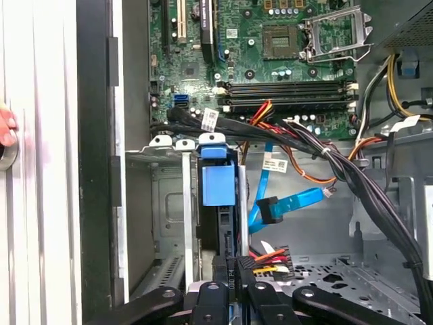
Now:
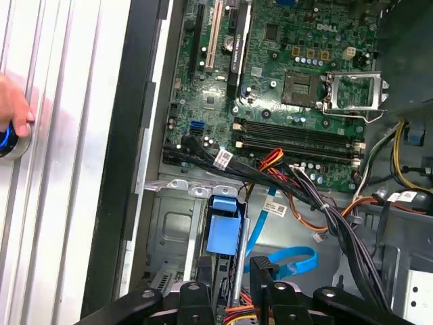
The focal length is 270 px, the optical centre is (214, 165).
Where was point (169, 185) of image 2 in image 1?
[152, 143]
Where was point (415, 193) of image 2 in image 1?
[418, 117]
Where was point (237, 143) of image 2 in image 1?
[224, 107]
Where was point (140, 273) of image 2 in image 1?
[148, 257]
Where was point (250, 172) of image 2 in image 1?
[241, 129]
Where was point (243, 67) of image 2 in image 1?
[214, 25]
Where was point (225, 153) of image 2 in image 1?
[211, 112]
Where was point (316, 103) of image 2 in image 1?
[300, 54]
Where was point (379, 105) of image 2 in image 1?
[364, 40]
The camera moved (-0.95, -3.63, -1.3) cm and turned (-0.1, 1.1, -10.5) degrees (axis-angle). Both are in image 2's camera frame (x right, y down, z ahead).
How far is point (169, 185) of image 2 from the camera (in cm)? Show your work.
Same point in image 1: (152, 143)
Lens distortion: small
Without the rotation = (152, 143) rotated by (0.1, -1.1, 10.5) degrees = (152, 131)
Disparity in y = 131 − 185 = -54 px
Pixels from centre = 131 − 165 = -34 px
Depth = (focal length × move down − pixels from centre × move ahead) ÷ disparity = (270 × (-3.63) − (-34) × (-1.3)) ÷ (-54) = (-980.1 − 44.2) ÷ (-54) = -1024.3 ÷ (-54) = 19.0 cm
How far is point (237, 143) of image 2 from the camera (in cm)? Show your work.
Same point in image 1: (224, 107)
Lens distortion: small
Without the rotation = (224, 107) rotated by (0.1, -1.1, 10.5) degrees = (229, 109)
Disparity in y = 109 − 143 = -34 px
Pixels from centre = 109 − 165 = -56 px
Depth = (focal length × move down − pixels from centre × move ahead) ÷ disparity = (270 × (-3.63) − (-56) × (-1.3)) ÷ (-34) = (-980.1 − 72.8) ÷ (-34) = -1052.9 ÷ (-34) = 31.0 cm
